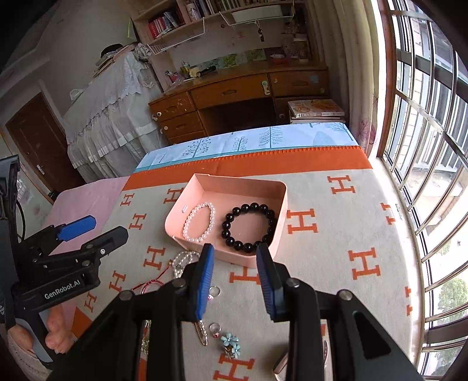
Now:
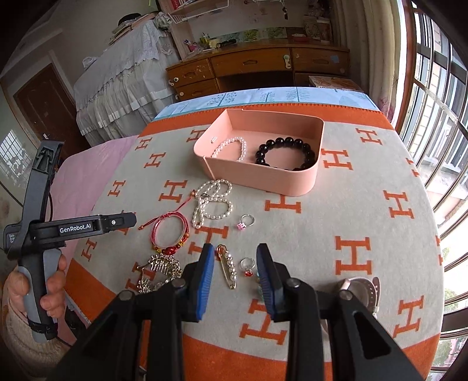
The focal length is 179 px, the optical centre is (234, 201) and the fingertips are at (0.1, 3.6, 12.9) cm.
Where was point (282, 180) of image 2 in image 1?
[242, 257]
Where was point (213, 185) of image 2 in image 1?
[185, 257]
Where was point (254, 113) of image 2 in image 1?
[221, 179]
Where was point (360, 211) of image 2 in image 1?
[320, 278]
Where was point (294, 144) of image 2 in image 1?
[259, 210]
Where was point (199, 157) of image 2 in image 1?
[170, 236]
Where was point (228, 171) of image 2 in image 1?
[197, 246]
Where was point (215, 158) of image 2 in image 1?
[183, 237]
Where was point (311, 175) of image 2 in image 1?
[273, 246]
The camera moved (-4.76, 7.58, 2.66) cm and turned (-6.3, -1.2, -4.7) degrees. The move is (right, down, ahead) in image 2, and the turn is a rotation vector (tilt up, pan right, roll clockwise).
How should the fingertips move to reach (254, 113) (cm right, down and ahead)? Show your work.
Same point in image 1: (221, 179)
Lens distortion: too large to triangulate
Depth ≈ 28.0 cm
Right of the camera ≈ 3.4 cm
Down from the camera ≈ -15.1 cm
From the fingertips = (right, down, depth) − fingertips = (3.4, -15.1, 28.0) − (0.1, 3.6, 12.9) = (3.3, -18.7, 15.1) cm
If I closed now, would that point be between the fingertips? no
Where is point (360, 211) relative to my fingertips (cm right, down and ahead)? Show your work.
Same point in image 1: (320, 278)
Lens distortion: too large to triangulate
Depth ≈ 18.3 cm
Right of the camera ≈ 15.7 cm
Down from the camera ≈ 1.2 cm
From the fingertips = (right, down, depth) − fingertips = (15.7, 1.2, 18.3) − (0.1, 3.6, 12.9) = (15.6, -2.4, 5.4) cm
If I closed now, would that point be between the fingertips? no
